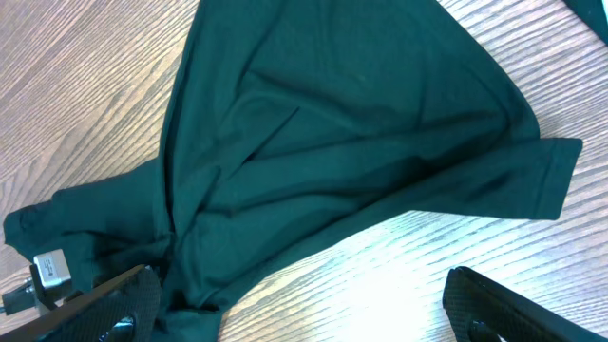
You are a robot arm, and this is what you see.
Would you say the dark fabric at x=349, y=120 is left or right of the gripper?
Right.
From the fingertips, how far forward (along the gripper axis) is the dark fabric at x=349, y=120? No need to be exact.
22 cm.
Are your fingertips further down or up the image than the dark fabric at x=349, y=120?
Down.
